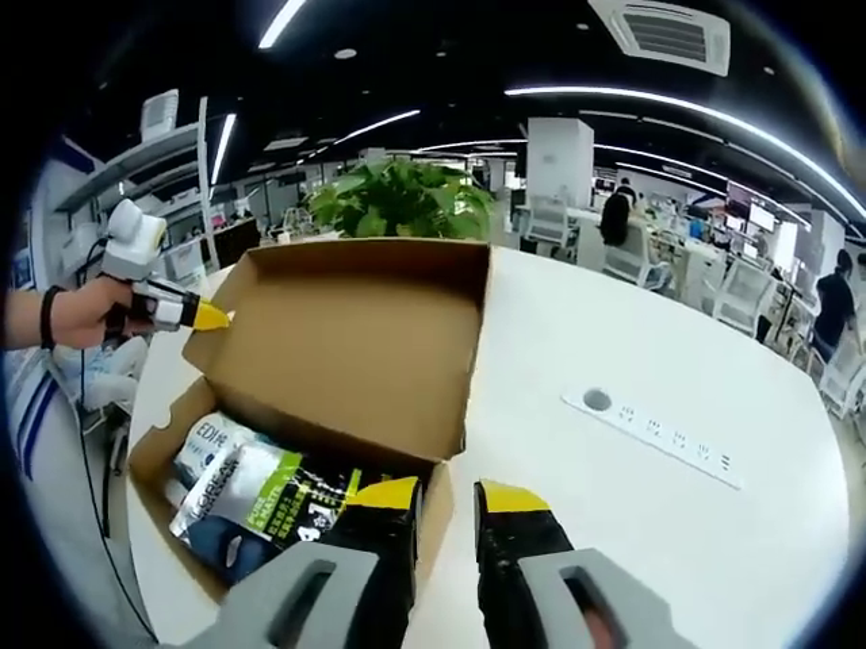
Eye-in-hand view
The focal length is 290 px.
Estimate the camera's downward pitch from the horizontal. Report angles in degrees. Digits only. 28
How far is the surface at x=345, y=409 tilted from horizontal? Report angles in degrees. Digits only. 30
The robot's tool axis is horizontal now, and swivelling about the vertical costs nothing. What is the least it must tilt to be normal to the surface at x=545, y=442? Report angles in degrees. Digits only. 90
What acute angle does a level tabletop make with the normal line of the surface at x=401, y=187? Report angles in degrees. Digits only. 2
